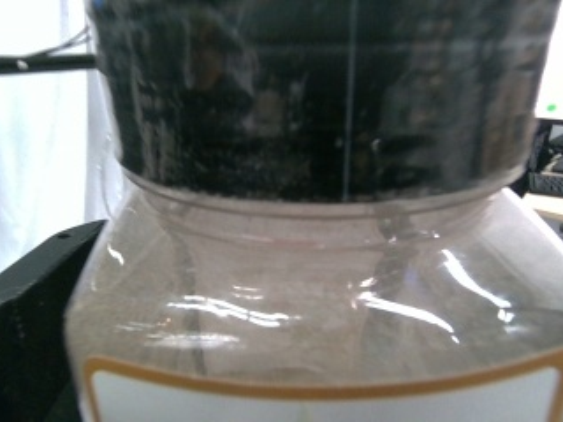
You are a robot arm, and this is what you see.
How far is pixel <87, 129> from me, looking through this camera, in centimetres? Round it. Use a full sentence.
In this image, the depth of pixel <87, 129> is roughly 164 centimetres.
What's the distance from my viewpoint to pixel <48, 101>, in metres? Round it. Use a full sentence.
The camera is separated from pixel <48, 101> by 1.54 metres.
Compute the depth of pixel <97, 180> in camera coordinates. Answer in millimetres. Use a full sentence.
The camera sees pixel <97, 180> at a depth of 1698 millimetres.
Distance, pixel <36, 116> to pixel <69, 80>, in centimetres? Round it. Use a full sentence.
Between pixel <36, 116> and pixel <69, 80>, the distance is 21 centimetres.
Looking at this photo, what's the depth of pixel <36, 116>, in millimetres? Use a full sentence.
The z-distance from the camera to pixel <36, 116> is 1524 millimetres.
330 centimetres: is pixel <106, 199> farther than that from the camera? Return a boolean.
False
